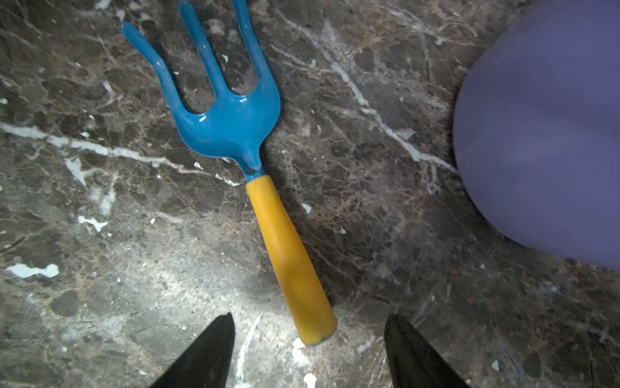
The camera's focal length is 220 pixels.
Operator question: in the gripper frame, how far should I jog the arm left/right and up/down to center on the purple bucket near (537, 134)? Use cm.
Right: 10.6 centimetres; up: 6.8 centimetres.
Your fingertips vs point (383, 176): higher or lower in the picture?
Lower.
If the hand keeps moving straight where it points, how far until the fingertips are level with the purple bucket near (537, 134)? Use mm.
41 millimetres.
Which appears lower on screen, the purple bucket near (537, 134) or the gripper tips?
The gripper tips.
